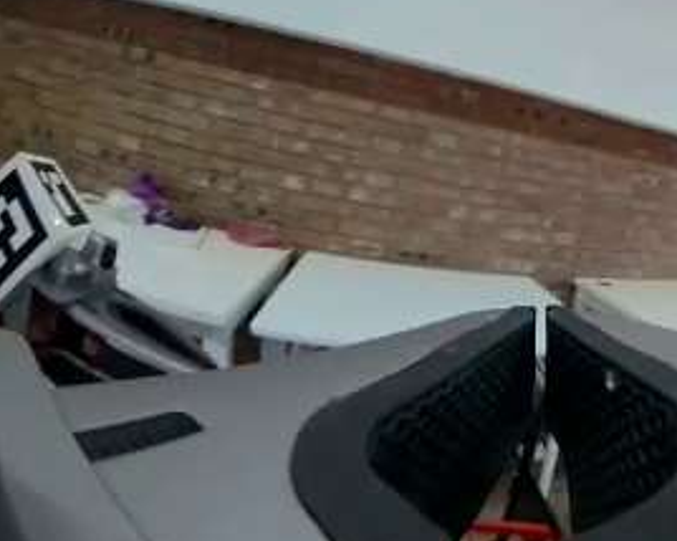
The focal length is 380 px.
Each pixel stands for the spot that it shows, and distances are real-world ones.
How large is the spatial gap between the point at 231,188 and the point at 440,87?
2.590ft

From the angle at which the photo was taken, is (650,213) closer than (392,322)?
No

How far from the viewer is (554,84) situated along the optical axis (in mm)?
1023

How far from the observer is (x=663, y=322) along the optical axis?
0.877 metres

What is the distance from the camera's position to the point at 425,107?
1220 millimetres

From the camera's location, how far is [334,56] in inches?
47.81

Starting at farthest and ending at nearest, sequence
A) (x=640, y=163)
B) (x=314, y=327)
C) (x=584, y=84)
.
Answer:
(x=640, y=163), (x=584, y=84), (x=314, y=327)

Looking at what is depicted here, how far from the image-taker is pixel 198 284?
0.966 meters

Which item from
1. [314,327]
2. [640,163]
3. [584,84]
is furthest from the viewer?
[640,163]

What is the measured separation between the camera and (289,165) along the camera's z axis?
1335mm

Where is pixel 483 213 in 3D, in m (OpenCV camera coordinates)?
(0.495, -0.184, 1.298)

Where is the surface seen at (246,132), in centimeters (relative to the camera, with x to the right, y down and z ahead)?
(-32.8, -43.0, 132.5)

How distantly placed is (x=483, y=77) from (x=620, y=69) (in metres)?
0.542

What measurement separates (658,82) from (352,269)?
1.314 meters

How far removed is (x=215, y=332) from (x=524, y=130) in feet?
3.658

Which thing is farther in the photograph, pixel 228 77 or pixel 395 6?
pixel 228 77

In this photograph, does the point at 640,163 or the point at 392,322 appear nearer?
the point at 392,322

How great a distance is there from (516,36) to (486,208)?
2.047 feet

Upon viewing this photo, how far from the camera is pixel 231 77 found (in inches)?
50.48

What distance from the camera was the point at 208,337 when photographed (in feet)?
2.872

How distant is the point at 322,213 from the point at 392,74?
526 millimetres

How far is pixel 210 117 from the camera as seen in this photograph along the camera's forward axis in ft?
4.359

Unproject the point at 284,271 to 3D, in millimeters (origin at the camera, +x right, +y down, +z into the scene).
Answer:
(-165, 5, 1304)
